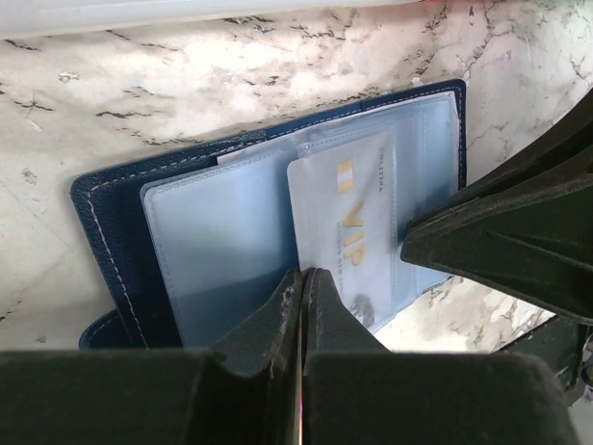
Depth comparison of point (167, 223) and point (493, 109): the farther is point (493, 109).
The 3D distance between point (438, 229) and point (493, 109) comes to 3.7 in.
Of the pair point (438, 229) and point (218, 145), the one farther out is point (438, 229).
